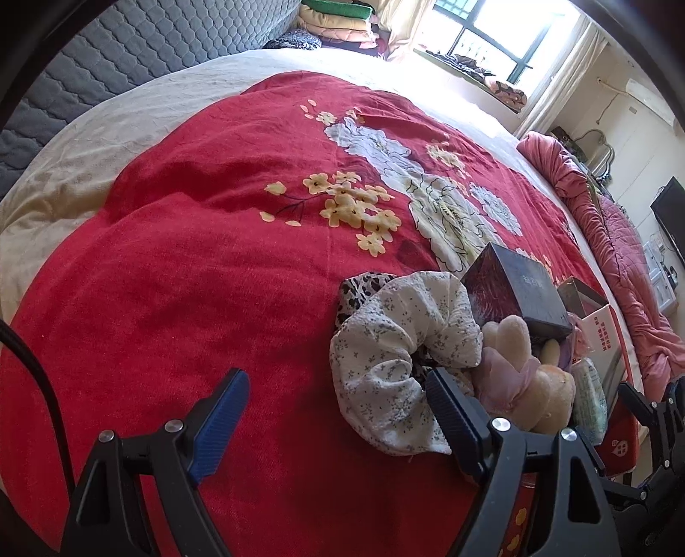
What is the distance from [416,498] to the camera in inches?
4.50

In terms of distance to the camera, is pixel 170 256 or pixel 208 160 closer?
pixel 170 256

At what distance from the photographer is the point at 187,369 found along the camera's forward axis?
114 millimetres

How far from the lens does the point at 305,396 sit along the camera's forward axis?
12.9 cm

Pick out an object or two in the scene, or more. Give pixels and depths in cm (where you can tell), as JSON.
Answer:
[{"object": "white floral scrunchie", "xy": [398, 356], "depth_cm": 11.9}, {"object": "grey padded headboard", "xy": [107, 60]}, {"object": "red bedspread", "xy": [193, 300], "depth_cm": 12.9}, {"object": "beige plush bunny", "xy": [527, 377], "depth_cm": 10.7}]

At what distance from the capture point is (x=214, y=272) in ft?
0.459

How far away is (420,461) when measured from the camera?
127 millimetres

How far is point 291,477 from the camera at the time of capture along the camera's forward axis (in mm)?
106

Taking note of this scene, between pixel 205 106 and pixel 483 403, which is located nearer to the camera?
pixel 483 403

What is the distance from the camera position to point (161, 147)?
0.170 m

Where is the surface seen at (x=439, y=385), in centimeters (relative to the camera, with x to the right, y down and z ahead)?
(4.0, 3.5, 9.8)

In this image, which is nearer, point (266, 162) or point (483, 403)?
point (483, 403)

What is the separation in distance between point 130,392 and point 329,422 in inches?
4.13

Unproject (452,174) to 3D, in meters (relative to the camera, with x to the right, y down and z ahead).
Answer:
(0.173, -0.193, 0.347)

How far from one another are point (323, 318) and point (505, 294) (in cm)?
12.2

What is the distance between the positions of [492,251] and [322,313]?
0.439 ft

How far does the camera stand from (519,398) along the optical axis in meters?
0.107

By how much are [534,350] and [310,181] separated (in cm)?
23.0
